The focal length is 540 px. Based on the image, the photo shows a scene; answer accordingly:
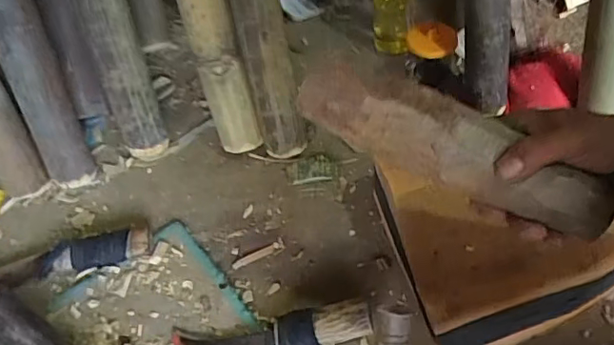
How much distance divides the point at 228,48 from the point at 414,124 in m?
0.394

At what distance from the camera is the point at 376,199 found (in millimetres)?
723

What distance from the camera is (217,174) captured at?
0.816 metres

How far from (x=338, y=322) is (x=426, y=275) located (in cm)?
11.6

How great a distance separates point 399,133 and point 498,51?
1.297 feet

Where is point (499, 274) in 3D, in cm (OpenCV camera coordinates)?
(19.7, 10.5, 53.0)

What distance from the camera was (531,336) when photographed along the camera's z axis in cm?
58.5

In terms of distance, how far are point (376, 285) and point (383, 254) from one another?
1.65 inches

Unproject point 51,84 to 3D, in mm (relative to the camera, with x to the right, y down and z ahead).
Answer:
(-341, -118, 755)

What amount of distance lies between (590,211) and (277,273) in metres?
0.417

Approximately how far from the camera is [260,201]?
772 millimetres

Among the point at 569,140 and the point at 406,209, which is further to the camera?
the point at 406,209

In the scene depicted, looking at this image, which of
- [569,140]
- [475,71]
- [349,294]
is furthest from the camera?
[475,71]

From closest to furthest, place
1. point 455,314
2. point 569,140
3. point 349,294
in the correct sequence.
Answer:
point 569,140 → point 455,314 → point 349,294

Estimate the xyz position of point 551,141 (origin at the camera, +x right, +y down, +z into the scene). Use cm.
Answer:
(17.0, -2.1, 36.0)

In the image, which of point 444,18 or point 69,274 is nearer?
point 69,274

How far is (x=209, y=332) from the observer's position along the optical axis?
65.0 centimetres

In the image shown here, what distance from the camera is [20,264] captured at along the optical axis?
0.729 m

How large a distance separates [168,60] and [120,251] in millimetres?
407

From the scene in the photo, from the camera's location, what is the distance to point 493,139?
0.382 metres

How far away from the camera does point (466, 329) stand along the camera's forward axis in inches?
21.14

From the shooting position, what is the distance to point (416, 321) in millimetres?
629
